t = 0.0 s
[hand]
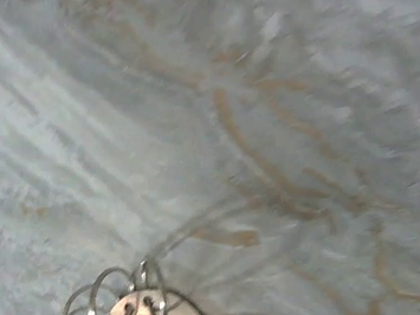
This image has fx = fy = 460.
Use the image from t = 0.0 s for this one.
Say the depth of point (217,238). 0.160 m
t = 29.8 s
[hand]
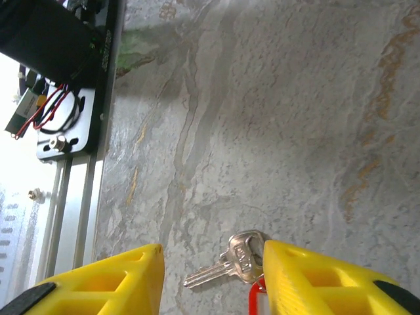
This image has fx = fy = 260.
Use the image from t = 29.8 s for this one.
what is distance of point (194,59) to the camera 0.192 m
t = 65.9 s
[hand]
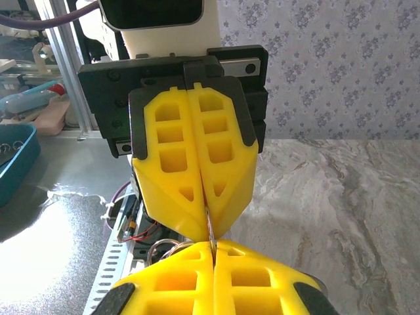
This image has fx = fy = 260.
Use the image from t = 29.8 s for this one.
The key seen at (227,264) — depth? 0.140 m
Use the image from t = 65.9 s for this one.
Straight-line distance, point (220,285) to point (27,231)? 0.519 m
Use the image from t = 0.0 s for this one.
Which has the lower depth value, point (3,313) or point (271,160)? point (271,160)
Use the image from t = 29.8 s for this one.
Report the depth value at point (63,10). 0.200 m
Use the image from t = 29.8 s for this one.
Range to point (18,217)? 0.233 m
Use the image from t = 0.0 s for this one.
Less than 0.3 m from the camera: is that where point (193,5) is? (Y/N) Y
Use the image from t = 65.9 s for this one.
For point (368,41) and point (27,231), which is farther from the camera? point (368,41)
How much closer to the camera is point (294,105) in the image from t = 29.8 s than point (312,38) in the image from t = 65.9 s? 0.445 m
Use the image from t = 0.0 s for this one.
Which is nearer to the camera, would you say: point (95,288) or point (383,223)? point (383,223)
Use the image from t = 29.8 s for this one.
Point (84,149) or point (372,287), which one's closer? point (372,287)
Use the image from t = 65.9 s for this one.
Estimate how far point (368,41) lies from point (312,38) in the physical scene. 0.136 m
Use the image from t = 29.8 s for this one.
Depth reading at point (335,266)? 0.071 m
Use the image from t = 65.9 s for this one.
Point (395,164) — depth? 0.612 m
